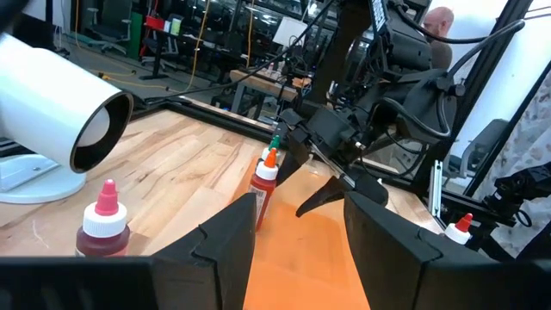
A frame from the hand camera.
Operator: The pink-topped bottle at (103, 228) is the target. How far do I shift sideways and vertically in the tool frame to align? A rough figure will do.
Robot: left by 0.13 metres and down by 0.06 metres
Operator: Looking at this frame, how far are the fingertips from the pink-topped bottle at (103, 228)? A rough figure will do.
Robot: 0.16 metres
